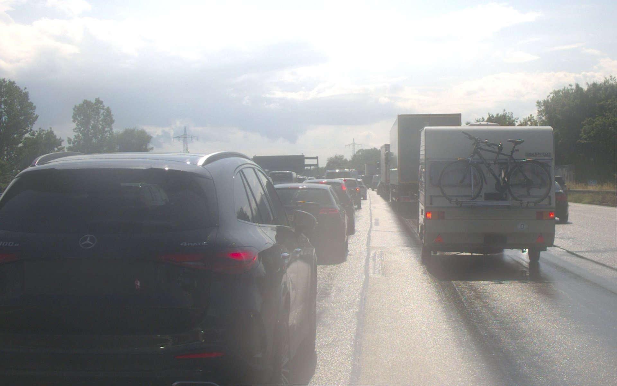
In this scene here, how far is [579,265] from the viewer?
18852 mm

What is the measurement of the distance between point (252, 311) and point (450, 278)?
12969mm

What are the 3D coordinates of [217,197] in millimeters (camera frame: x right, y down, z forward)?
(-468, 43, 5787)

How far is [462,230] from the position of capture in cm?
1786

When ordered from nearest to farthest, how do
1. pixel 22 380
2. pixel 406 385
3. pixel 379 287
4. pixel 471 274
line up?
pixel 22 380 < pixel 406 385 < pixel 379 287 < pixel 471 274

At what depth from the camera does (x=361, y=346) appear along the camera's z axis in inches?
382

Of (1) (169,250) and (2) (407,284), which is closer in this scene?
(1) (169,250)

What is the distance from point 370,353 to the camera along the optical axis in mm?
9190

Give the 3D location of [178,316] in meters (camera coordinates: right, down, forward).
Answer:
(-0.63, 0.62, 5.39)

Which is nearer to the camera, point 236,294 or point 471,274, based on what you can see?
point 236,294

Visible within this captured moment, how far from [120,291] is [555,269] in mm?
13257

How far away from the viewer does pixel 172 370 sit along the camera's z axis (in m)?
5.33

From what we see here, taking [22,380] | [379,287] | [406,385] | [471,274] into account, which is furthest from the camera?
[471,274]

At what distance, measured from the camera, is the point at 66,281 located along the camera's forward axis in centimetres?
547

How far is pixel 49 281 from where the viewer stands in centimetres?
548

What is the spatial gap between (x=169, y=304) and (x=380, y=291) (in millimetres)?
9339

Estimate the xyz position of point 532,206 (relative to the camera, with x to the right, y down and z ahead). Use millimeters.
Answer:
(3582, 264, 17445)

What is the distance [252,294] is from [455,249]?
13171 mm

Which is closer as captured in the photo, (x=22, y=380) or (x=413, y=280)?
(x=22, y=380)

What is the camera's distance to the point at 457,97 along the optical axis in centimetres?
4367

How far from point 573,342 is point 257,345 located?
5.46 m

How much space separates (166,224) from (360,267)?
1229 cm

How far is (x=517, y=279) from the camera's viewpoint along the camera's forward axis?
17928mm
